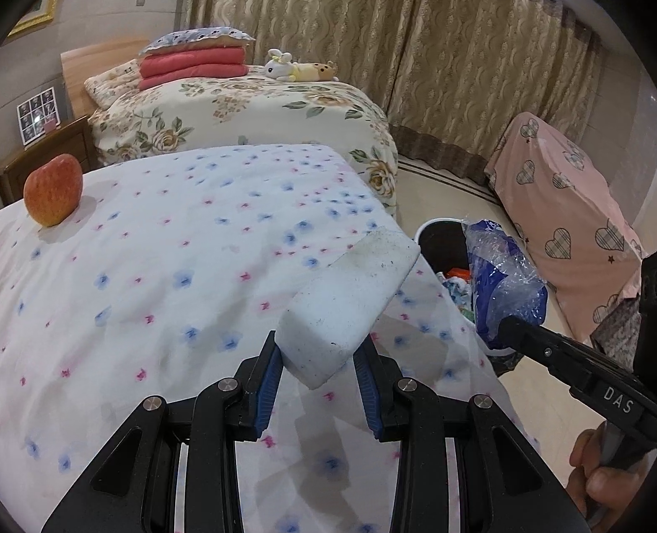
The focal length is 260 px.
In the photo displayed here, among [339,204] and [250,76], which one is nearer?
[339,204]

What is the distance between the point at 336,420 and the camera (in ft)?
0.405

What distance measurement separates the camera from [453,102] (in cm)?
150.3

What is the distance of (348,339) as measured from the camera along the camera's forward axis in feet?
0.264

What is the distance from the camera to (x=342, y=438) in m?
0.116

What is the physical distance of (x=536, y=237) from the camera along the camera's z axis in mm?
1209

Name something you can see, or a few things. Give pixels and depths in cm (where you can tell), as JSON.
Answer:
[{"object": "red apple", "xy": [54, 191]}, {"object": "flowered table cloth", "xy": [161, 269], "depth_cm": 17.2}, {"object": "dirty white foam block", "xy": [350, 302], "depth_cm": 9.0}, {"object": "bed", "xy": [245, 109], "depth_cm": 76.4}]

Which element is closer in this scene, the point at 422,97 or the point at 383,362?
the point at 383,362

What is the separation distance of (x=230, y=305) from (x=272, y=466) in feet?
0.347

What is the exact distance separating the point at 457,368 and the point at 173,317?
19.8 cm

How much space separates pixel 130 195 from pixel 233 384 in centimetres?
28.7

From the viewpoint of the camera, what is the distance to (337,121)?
772 mm

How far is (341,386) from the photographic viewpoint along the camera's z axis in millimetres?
139

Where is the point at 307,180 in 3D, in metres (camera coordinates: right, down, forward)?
(-0.024, -0.102, 0.296)

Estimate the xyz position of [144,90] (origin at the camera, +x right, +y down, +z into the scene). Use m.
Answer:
(-0.879, -0.875, 0.795)

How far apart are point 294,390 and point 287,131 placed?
851mm

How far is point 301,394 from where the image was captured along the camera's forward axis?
0.431 feet

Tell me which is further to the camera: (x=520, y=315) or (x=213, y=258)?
(x=213, y=258)
